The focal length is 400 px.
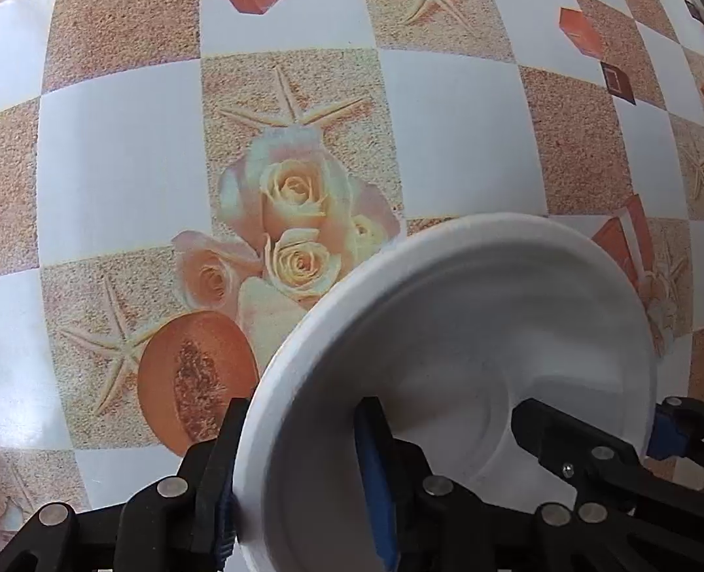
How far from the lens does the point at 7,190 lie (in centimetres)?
11.9

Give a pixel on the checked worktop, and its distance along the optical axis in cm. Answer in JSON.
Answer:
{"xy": [117, 139], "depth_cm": 12.9}

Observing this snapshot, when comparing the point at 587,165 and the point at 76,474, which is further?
the point at 587,165

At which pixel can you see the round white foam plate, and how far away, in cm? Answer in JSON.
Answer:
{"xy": [451, 361], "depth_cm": 12.3}

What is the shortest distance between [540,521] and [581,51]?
0.23m

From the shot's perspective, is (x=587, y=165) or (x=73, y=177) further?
(x=587, y=165)

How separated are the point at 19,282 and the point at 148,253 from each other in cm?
6.0

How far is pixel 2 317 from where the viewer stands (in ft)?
0.39

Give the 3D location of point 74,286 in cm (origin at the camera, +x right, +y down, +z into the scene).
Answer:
(-10.5, -0.1, 12.7)

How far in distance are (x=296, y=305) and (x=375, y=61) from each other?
10.5 centimetres

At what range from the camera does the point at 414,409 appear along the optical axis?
4.88 inches

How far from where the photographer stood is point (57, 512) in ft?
0.18

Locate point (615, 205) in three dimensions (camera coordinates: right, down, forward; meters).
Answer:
(0.140, -0.043, 0.177)

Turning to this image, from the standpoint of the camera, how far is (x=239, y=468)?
7.5 cm

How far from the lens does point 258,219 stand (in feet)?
0.47

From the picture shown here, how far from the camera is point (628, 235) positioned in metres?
0.18

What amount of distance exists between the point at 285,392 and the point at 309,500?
0.150ft

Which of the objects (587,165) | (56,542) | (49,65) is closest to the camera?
(56,542)

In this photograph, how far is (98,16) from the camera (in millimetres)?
124
